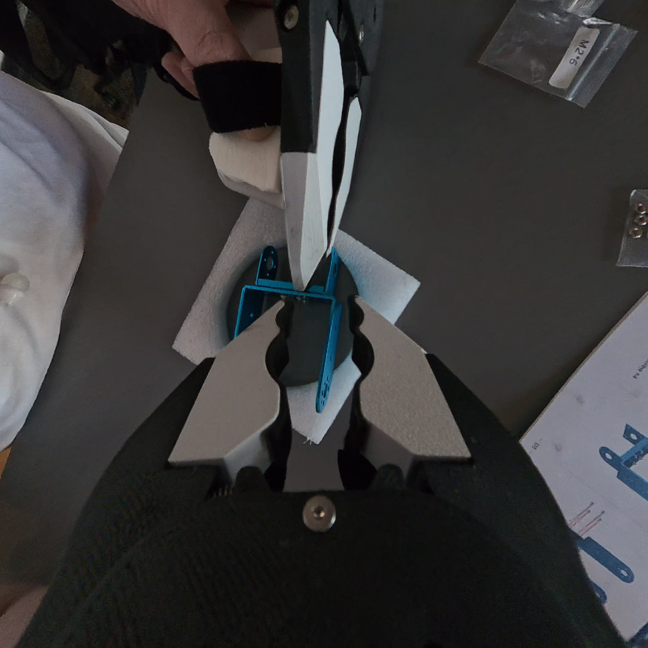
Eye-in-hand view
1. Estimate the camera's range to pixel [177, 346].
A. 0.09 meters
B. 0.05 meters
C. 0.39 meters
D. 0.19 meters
D.
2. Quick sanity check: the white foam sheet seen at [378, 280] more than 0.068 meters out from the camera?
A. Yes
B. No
A.
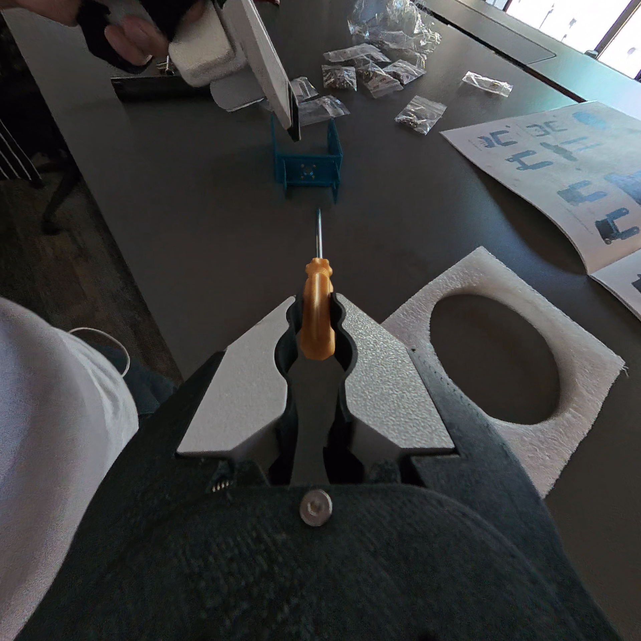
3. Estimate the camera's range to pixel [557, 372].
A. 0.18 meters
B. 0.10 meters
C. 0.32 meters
A.
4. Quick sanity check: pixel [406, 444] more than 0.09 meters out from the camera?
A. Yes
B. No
B.
